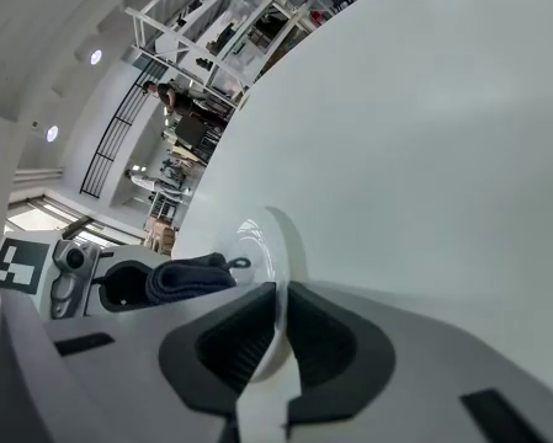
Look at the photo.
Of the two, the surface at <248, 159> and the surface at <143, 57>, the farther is the surface at <143, 57>.
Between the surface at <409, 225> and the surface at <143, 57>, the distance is 964cm.
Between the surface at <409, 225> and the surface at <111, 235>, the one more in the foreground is the surface at <409, 225>.
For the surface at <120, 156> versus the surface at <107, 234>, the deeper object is the surface at <120, 156>.
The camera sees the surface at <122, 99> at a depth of 472cm.
